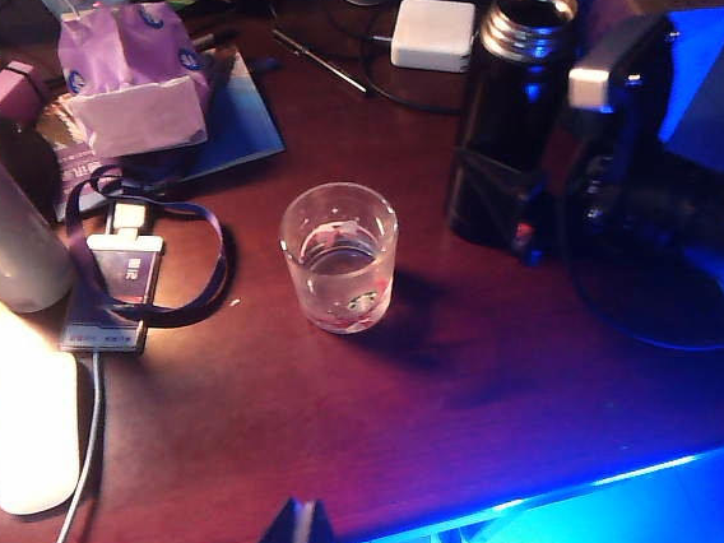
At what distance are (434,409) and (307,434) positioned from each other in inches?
3.58

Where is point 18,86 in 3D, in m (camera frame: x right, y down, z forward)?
(-0.318, -0.172, 0.538)

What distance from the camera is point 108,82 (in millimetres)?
462

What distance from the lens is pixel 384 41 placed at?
1.974 ft

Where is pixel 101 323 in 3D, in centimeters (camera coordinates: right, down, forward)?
(-20.0, 4.0, 44.5)

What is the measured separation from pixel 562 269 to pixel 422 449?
0.613 feet

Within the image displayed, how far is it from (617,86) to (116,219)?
39.5 cm

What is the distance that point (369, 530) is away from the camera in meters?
0.38

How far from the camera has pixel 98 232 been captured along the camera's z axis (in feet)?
1.64

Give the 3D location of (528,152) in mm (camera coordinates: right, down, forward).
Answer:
(112, -80, 391)

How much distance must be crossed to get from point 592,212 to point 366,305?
16.2 centimetres

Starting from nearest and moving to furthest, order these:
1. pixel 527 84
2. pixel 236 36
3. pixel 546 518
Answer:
pixel 527 84 → pixel 236 36 → pixel 546 518

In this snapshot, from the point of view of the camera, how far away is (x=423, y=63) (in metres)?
0.58

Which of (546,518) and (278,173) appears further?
(546,518)

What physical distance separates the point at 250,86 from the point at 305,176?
4.65 inches

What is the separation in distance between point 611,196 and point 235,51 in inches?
16.15

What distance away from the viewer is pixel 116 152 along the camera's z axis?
497mm

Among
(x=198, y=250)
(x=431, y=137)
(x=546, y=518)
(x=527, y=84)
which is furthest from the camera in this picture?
(x=546, y=518)

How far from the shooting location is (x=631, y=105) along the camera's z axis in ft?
1.06

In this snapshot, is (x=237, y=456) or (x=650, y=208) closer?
(x=650, y=208)

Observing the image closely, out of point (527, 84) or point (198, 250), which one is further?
point (198, 250)

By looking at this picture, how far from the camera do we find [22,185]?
1.607 ft

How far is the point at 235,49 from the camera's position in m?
0.61
